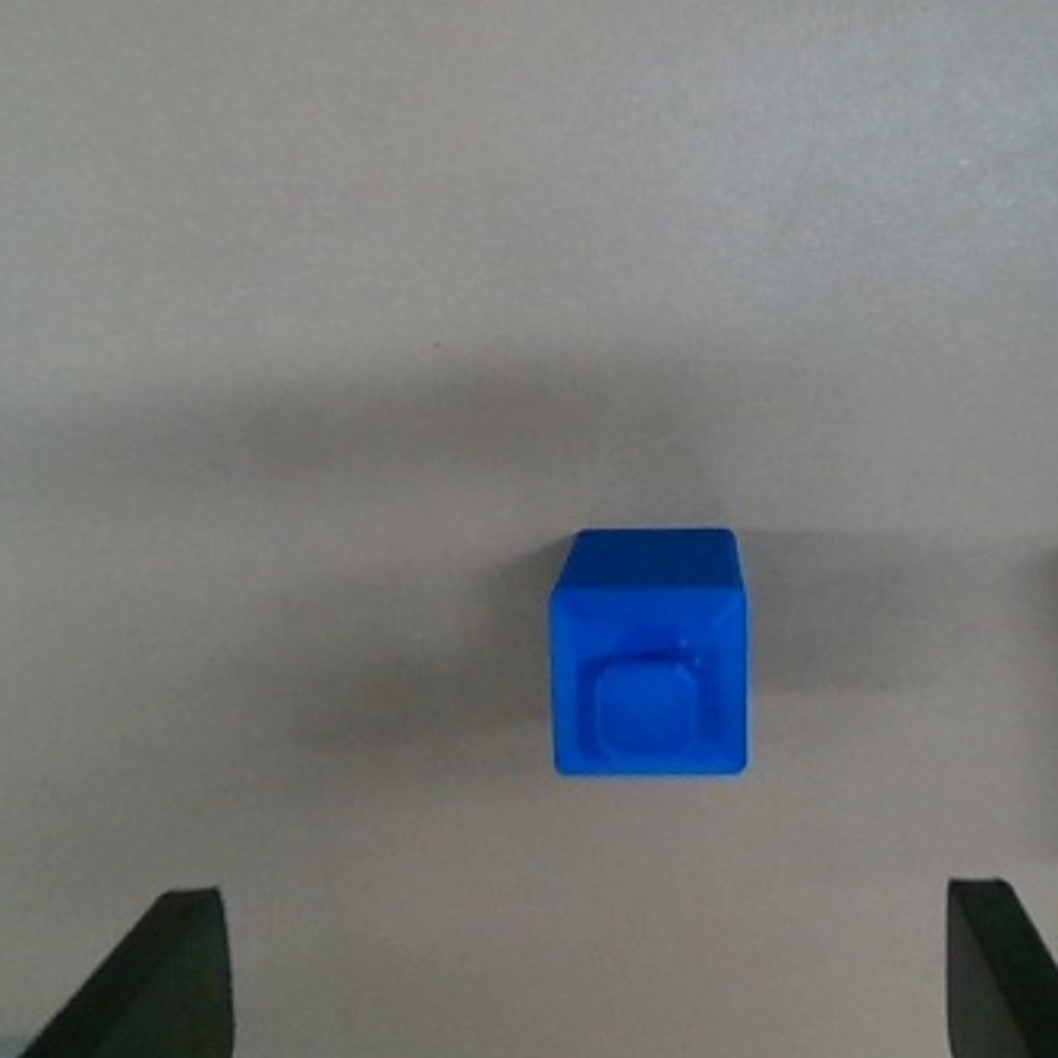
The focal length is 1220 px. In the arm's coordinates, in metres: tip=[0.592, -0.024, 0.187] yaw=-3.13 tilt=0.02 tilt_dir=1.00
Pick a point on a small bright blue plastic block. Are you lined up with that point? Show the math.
Small bright blue plastic block: at (650, 599)
Spot straight below the gripper: (643, 609)
Offset right in the picture ≈ 0.002 m
Offset up in the picture ≈ 0.002 m
Picture right, in the arm's axes = (cos(yaw), sin(yaw)) = (cos(-3.13), sin(-3.13)) = (-1.000, -0.012)
Picture up, in the arm's axes = (-sin(yaw), cos(yaw)) = (0.012, -1.000)
Move = offset right × picture right + offset up × picture up = 0.002 × (-1.000, -0.012) + 0.002 × (0.012, -1.000) = (-0.002, -0.002) m
Goal = tip + move = (0.592, -0.024) + (-0.002, -0.002) = (0.590, -0.026) m
Length of the move = √((-0.002)² + (-0.002)²) = 0.003 m
Lined up (within 0.02 m)? 0.003 < 0.02, so yes
